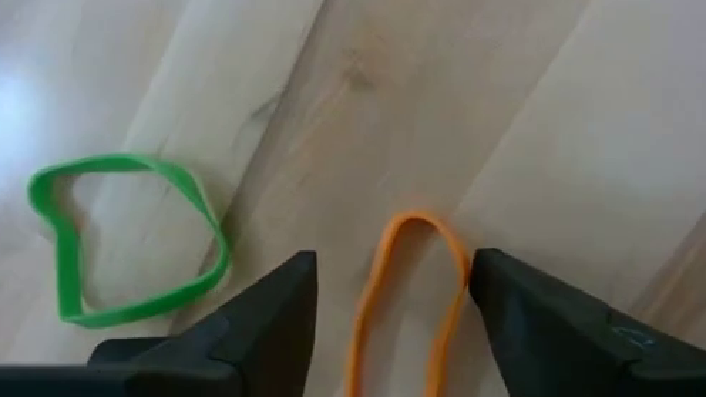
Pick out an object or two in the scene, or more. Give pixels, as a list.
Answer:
- thin orange band [406,306]

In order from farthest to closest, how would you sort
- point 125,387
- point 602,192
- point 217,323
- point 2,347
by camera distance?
point 2,347 > point 602,192 > point 217,323 > point 125,387

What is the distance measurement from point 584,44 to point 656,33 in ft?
0.04

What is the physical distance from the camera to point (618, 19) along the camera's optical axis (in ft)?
0.28

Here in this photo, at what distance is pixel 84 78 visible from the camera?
0.378 ft

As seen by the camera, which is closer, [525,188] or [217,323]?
[217,323]

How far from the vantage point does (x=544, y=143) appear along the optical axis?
0.09 meters

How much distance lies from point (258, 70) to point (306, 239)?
40 millimetres

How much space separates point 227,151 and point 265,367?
57mm

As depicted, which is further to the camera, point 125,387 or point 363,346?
point 363,346

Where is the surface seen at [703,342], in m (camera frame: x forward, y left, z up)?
(0.090, -0.070, -0.029)

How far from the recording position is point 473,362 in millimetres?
102

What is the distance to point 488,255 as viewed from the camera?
97 mm

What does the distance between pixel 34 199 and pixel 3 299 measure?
34mm

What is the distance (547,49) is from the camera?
3.52 inches

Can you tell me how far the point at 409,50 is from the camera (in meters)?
0.10

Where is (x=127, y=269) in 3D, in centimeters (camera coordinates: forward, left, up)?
(11.8, 5.8, -1.8)

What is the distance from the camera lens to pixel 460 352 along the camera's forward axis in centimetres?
10.3
